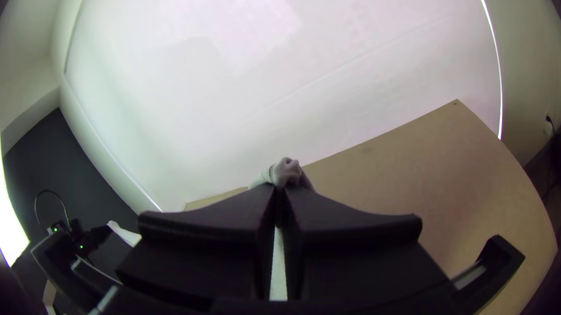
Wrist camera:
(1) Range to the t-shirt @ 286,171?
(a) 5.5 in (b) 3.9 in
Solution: (b)
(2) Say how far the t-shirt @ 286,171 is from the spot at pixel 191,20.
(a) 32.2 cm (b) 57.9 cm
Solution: (b)
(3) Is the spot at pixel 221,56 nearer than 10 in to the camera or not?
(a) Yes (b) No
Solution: (b)
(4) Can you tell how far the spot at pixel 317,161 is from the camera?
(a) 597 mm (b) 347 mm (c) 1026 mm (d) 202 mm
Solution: (a)
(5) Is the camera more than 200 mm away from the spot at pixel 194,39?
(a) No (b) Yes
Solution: (b)
